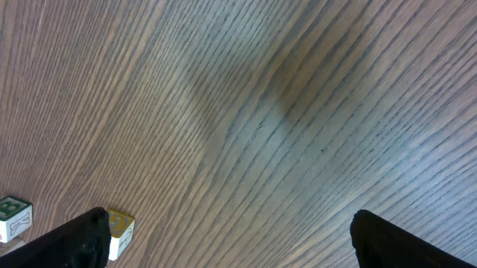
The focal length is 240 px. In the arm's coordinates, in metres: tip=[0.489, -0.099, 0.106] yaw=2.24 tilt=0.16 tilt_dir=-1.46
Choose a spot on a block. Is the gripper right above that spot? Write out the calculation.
Block: at (16, 208)
Spot straight below the gripper: (254, 130)
Gap right in the picture ≈ -0.253 m
Gap up in the picture ≈ -0.099 m
Picture right, in the arm's axes = (cos(yaw), sin(yaw)) = (cos(2.24), sin(2.24)) = (-0.620, 0.784)
Picture up, in the arm's axes = (-sin(yaw), cos(yaw)) = (-0.784, -0.620)
Move = gap right × picture right + gap up × picture up = -0.253 × (-0.620, 0.784) + (-0.099) × (-0.784, -0.620) = (0.234, -0.137) m
Goal = tip + move = (0.489, -0.099) + (0.234, -0.137) = (0.723, -0.236) m
Distance to move = √(0.234² + (-0.137)²) = 0.271 m
Lined up (within 0.02 m)? 0.271 ≥ 0.02, so no
